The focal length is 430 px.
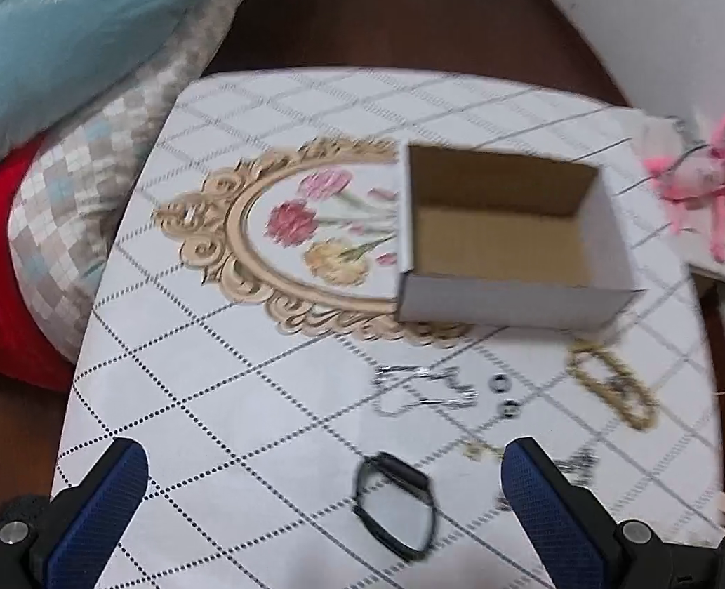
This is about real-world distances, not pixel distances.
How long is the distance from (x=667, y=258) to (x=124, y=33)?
0.663 meters

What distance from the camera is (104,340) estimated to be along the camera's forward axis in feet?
1.013

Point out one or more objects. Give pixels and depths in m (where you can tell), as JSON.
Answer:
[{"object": "beaded bracelet", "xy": [610, 386]}, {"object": "open empty cardboard box", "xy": [509, 239], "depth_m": 0.356}, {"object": "silver chain", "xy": [421, 393]}, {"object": "white diamond-pattern tablecloth", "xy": [214, 386], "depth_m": 0.296}, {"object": "black band", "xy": [396, 505]}]

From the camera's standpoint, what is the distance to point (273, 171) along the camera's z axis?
0.393m

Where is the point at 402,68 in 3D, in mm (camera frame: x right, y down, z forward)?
(136, -698, 1203)

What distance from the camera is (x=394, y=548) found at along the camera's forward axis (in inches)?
9.69

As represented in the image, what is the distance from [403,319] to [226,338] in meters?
0.135

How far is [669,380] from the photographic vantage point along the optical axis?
0.301 m

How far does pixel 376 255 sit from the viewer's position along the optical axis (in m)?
0.350

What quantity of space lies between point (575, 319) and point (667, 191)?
68.7 centimetres

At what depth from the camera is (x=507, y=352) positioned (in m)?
0.313

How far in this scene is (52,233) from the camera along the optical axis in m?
0.346

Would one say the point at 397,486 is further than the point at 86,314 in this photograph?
No

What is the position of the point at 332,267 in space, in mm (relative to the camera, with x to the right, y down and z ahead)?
(-24, -22, 344)

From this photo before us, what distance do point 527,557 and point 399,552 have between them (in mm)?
92

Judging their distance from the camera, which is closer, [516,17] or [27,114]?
[27,114]

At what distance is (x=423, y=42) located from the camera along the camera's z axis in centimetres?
128.4
